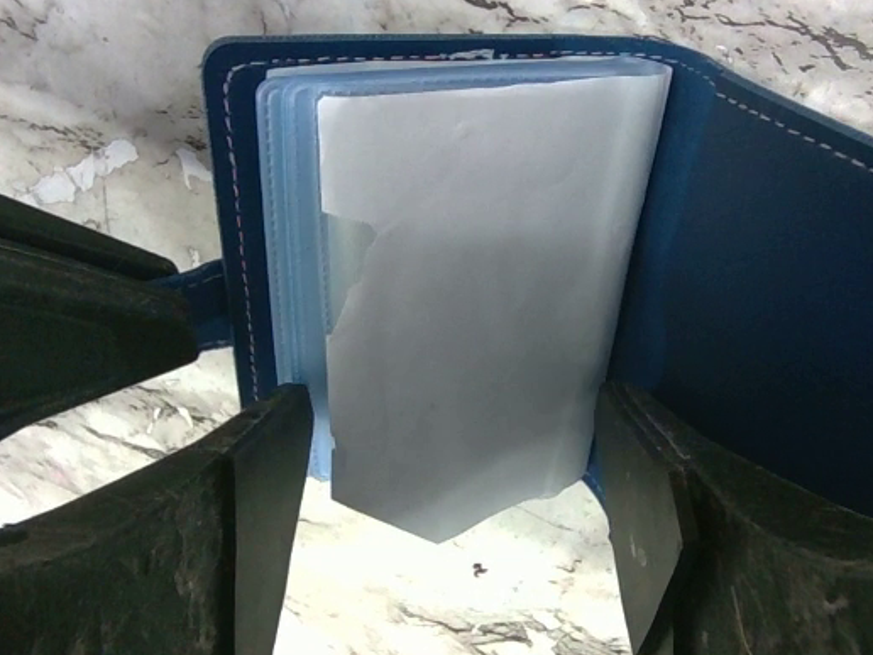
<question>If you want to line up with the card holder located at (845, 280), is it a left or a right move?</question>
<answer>right</answer>
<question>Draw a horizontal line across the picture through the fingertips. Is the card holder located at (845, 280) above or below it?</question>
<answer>above</answer>
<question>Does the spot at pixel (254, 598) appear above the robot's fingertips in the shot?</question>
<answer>no</answer>
